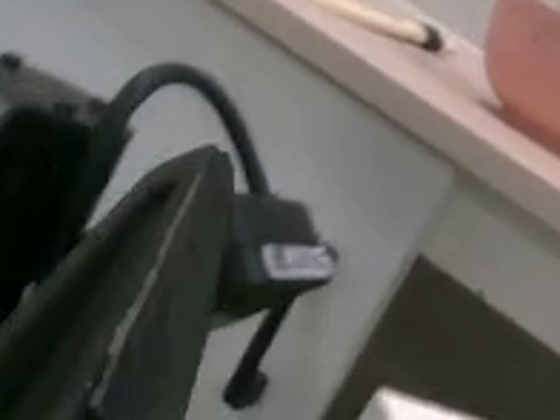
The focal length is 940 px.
Q: depth of the spot at (441, 207)
In centimetres, please.
A: I'd say 48.0 cm.
Q: depth of the spot at (507, 241)
In centimetres, please.
A: I'd say 46.0 cm.
Q: depth of the spot at (4, 384)
In centimetres, please.
A: I'd say 9.4 cm.
Q: depth of the spot at (312, 407)
In centimetres, please.
A: I'd say 52.8 cm.
Q: depth of the spot at (298, 364)
In centimetres, please.
A: I'd say 53.2 cm.
Q: depth of the spot at (301, 187)
In centimetres, please.
A: I'd say 52.8 cm.
Q: Camera-to-spot at (181, 332) range (centimetres)?
A: The depth is 11.5 cm.
